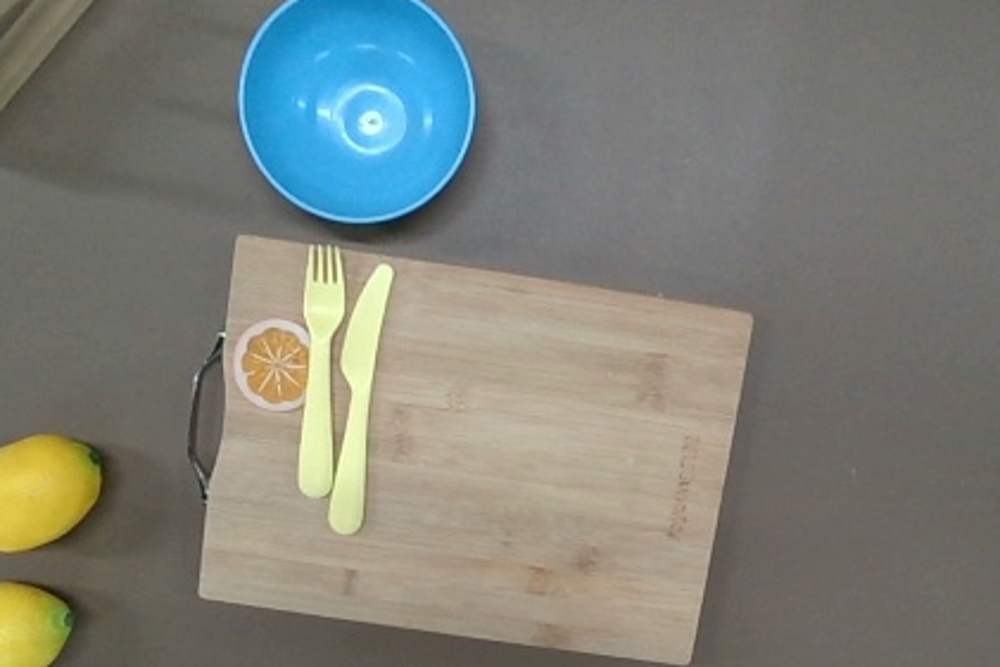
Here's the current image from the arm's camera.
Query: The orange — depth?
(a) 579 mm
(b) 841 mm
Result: (a)
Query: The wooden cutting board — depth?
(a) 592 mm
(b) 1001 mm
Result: (a)
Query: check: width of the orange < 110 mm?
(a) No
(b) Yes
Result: (b)
